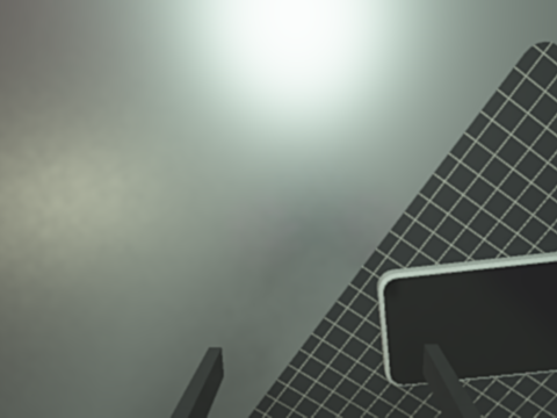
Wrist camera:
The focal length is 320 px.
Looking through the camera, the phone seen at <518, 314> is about 16.3 cm away.
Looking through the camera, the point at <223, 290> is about 19.1 cm away.
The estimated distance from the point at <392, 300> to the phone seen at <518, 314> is 7.1 cm.
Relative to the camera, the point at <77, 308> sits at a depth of 20.4 cm.
